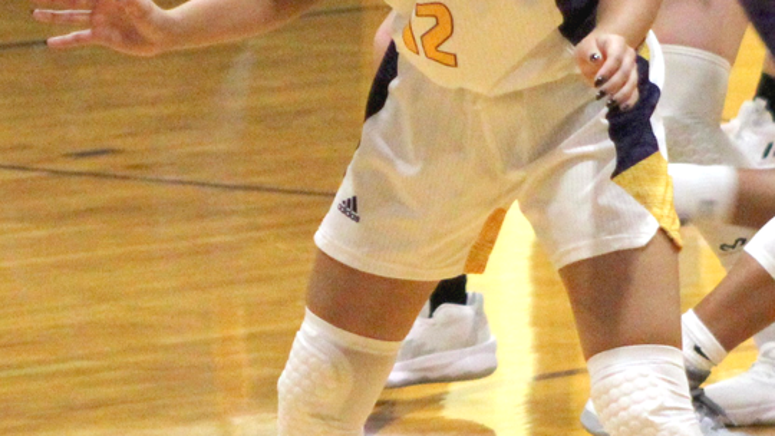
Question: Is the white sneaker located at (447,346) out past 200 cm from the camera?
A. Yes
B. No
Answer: A.

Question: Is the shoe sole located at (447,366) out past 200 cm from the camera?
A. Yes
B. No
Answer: A.

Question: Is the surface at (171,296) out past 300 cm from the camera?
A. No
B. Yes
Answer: B.

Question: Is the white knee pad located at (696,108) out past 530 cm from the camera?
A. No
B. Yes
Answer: A.

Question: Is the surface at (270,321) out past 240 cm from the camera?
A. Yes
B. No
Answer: A.

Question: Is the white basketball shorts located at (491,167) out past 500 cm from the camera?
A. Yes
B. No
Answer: B.

